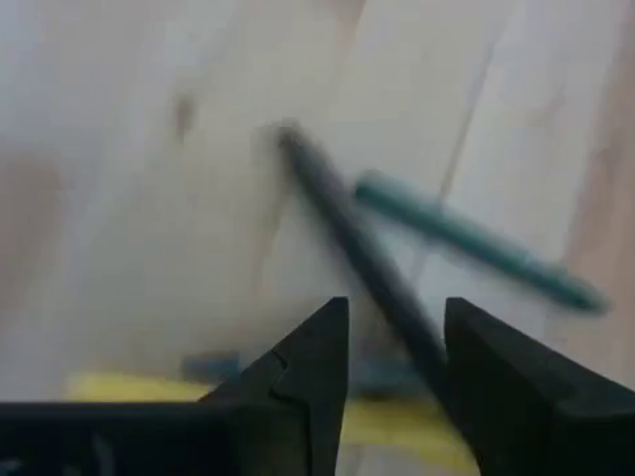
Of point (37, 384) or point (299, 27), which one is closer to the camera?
point (37, 384)

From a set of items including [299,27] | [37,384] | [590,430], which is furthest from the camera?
[299,27]

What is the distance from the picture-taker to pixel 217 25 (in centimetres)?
12.7

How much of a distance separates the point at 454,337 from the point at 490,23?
109 millimetres

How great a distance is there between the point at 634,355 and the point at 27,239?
0.183 metres

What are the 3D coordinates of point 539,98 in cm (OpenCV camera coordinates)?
(7.5, -4.8, 14.0)

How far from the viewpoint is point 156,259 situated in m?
0.117

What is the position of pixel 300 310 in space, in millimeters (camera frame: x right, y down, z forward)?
(-4, 20, 120)

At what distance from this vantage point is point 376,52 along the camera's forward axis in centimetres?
13.3

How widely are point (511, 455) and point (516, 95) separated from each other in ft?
0.377

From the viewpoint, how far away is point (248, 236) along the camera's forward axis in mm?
121

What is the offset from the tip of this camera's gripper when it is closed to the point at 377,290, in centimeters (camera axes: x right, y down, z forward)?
(-0.4, -0.5, 1.3)

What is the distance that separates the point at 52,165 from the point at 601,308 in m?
0.168

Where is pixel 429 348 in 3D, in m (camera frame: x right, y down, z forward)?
(0.030, 0.030, 0.115)

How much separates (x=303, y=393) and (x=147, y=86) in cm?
9.8

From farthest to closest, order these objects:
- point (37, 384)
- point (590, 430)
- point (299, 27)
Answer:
point (299, 27) → point (37, 384) → point (590, 430)

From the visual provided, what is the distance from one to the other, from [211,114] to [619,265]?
0.459 feet

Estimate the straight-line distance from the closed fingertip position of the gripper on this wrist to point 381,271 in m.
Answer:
0.016

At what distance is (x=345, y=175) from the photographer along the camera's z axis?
12.7 cm

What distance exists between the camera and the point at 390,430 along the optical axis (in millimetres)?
113

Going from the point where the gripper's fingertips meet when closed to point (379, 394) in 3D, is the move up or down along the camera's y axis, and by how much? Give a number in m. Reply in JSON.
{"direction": "down", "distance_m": 0.024}

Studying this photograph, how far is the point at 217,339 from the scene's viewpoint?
0.116m

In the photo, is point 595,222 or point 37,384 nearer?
point 37,384

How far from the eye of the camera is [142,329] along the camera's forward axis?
114 millimetres

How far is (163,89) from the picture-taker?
0.401ft

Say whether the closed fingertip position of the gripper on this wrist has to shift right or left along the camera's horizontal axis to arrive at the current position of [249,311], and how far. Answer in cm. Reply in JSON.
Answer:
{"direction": "left", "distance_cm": 3.9}
